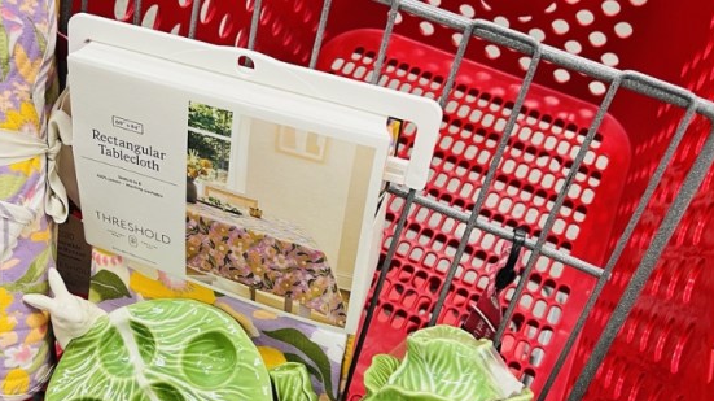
[INFO] the teapot lid depth: 849 mm.
[INFO] depth to the tablecloth package box: 904 mm.
[INFO] point 319,252 depth from viewpoint: 904 mm.
[INFO] point 96,99 distance from lens: 886 mm.
[INFO] viewer distance to point 26,218: 950 mm.
